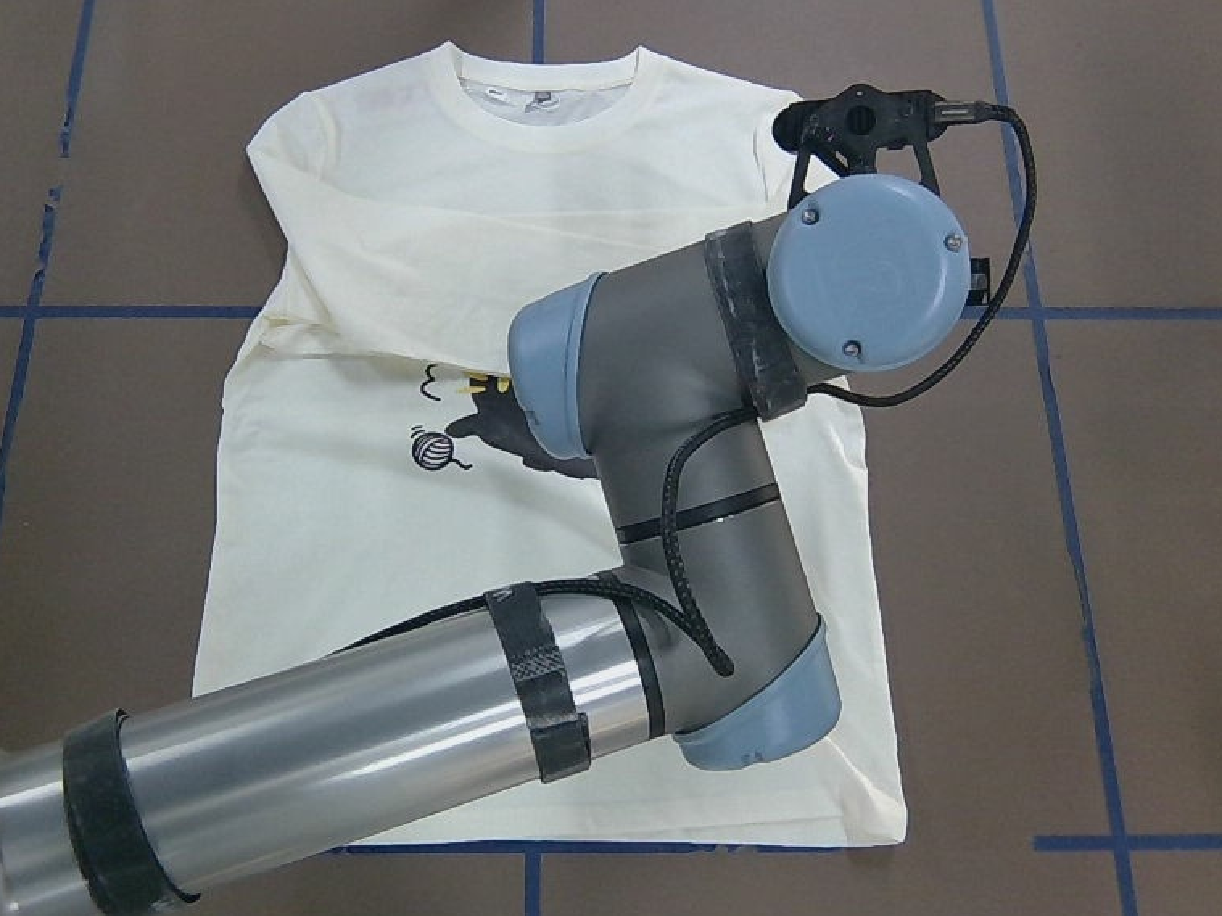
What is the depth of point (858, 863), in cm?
75.9
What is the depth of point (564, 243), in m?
0.912
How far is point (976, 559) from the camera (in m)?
0.830
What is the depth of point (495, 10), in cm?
100.7
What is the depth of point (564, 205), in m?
0.933
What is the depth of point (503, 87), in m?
0.974
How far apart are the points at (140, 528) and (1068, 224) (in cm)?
77.6
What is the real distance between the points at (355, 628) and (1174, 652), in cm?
58.7
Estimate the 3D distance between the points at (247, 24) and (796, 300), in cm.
74.4
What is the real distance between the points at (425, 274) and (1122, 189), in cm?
58.5
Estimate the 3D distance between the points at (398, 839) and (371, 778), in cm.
34.9
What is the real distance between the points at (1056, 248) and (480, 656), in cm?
69.3
